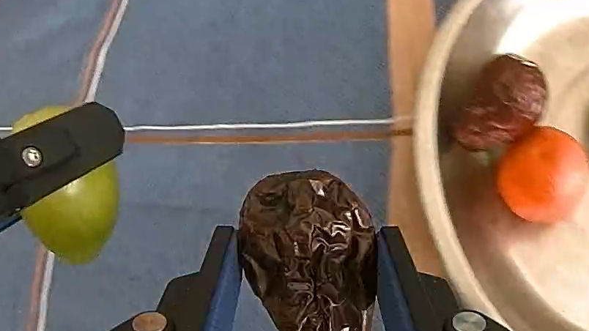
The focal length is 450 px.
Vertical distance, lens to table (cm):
19.7
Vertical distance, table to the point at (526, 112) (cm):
3.8
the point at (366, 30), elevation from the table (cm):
0.0
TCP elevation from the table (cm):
6.9
